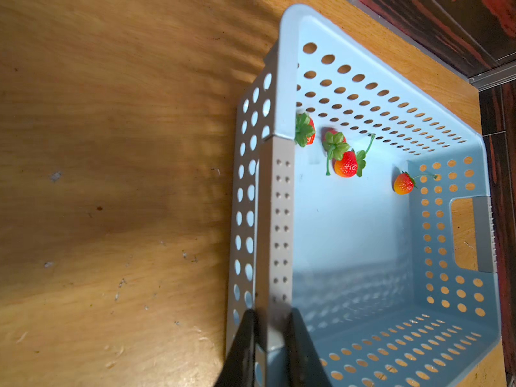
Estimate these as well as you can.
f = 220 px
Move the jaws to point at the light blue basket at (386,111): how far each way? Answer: 110 millimetres to the right and 62 millimetres up
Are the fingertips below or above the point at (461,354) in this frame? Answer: above
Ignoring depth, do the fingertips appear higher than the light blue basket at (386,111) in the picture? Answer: no
